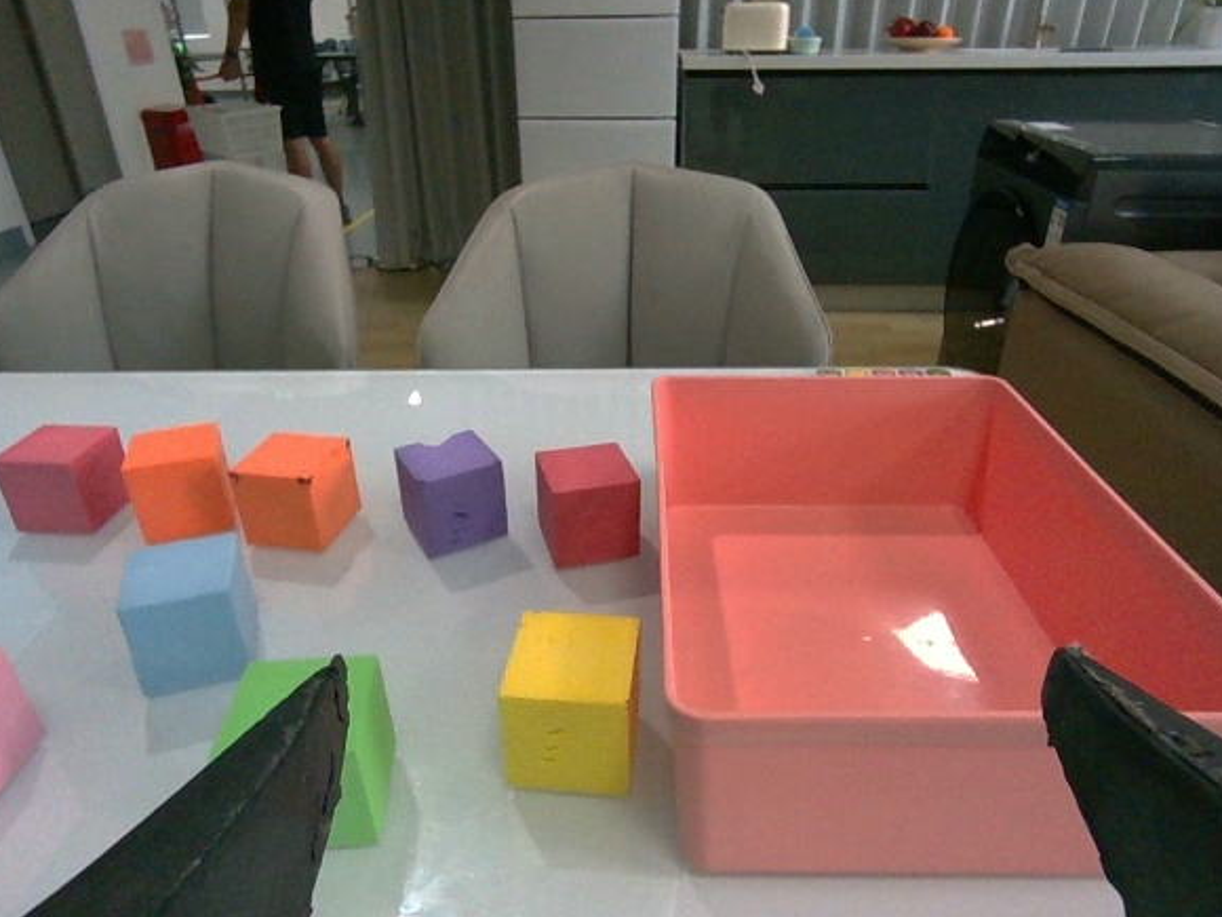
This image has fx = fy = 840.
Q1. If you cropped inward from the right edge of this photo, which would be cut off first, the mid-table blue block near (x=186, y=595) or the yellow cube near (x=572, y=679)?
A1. The yellow cube

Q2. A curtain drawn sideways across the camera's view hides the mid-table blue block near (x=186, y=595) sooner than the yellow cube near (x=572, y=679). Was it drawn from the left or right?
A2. Left

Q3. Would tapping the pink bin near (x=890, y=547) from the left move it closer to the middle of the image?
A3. No

